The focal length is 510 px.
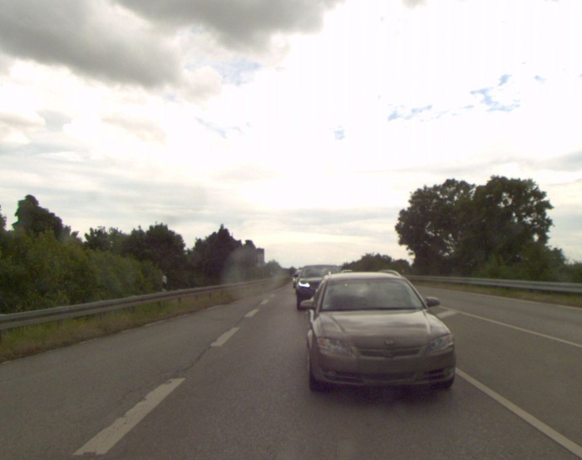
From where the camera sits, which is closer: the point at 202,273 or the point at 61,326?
the point at 61,326

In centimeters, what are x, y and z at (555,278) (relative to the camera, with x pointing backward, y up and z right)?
(-2273, -223, 1209)

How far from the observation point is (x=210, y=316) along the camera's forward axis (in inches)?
697

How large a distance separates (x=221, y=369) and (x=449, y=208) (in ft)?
136

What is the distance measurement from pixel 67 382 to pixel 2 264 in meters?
18.7

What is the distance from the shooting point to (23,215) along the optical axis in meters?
36.1

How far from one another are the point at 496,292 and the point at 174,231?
161 feet

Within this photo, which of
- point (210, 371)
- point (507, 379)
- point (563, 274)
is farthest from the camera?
point (563, 274)

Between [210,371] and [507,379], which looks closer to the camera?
[507,379]

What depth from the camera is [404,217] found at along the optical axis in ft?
162

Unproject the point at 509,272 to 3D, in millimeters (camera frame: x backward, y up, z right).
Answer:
(-33876, -2907, 14849)

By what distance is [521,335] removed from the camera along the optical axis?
10933mm

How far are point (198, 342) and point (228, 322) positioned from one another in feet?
13.6

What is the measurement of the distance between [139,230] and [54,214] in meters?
29.5

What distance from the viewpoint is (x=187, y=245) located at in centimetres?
6871

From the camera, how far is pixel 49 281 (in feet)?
85.3

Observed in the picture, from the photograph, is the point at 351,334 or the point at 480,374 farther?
the point at 480,374

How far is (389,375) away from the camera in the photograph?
214 inches

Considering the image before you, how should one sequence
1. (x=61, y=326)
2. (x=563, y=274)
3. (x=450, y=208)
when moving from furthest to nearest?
(x=450, y=208)
(x=563, y=274)
(x=61, y=326)

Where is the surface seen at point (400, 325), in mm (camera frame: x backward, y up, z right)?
(-5827, -1127, 1291)

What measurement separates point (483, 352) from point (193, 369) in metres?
5.28

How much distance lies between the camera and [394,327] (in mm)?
5927

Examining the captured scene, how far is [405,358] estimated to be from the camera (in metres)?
5.60
